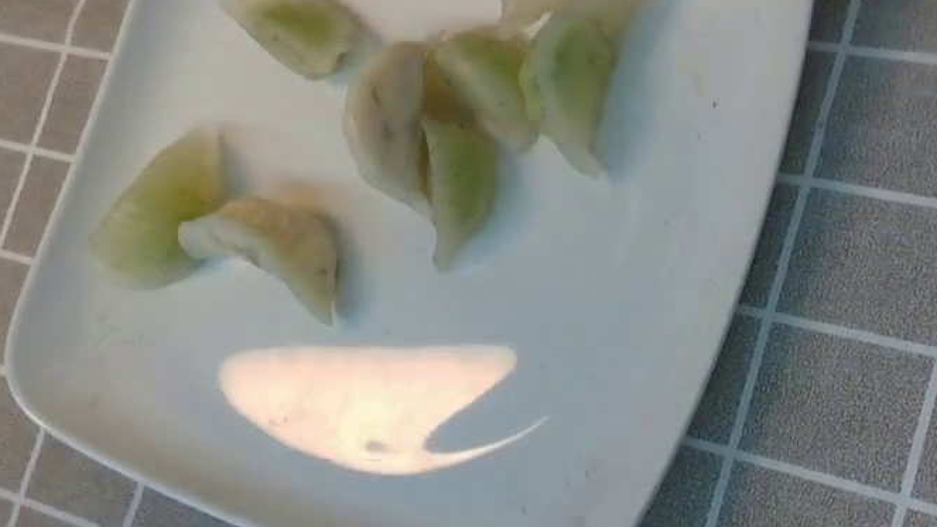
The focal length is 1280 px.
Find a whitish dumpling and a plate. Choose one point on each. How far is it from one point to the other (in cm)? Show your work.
Whitish dumpling: pixel (175, 190), depth ≈ 41.5 cm
Plate: pixel (433, 437), depth ≈ 37.9 cm
Gap across the image ≈ 11.7 cm
Depth gap = 41.5 - 37.9 = 3.6 cm
Straight-line distance = √(gap across the image² + depth gap²) = √(11.7² + 3.6²) = 12.2 cm
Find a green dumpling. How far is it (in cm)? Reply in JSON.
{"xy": [465, 158], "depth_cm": 37.9}
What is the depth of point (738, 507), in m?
0.34
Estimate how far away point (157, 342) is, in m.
0.43
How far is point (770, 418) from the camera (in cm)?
34.6
